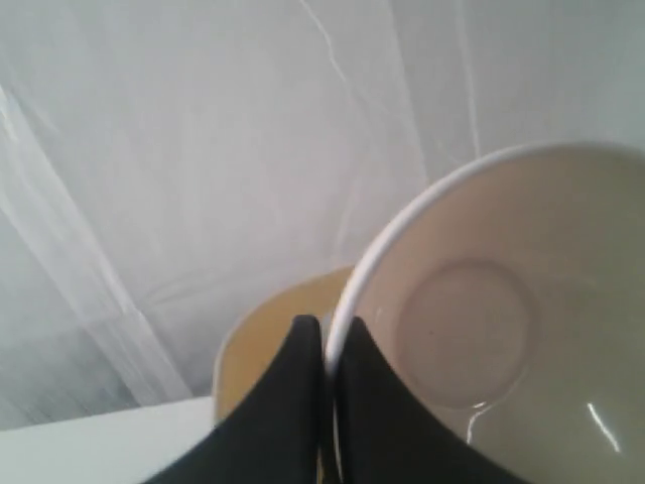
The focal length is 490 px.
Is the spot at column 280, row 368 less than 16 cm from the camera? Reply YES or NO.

YES.

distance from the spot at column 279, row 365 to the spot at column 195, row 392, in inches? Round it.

About 19 in, straight-line.

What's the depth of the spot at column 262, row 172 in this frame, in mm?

About 406 mm.

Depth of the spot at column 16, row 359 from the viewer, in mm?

Depth: 495 mm.

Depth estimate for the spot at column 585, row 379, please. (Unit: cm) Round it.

About 15 cm.

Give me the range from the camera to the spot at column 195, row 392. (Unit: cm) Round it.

Maybe 52 cm.

